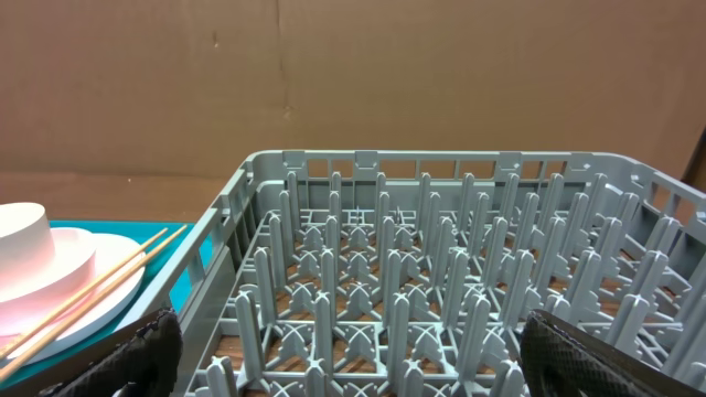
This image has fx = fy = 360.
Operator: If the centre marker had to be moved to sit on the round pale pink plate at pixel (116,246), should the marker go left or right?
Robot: left
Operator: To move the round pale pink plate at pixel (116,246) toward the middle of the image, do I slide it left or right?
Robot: right
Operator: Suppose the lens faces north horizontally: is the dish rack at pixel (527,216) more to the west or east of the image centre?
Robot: east
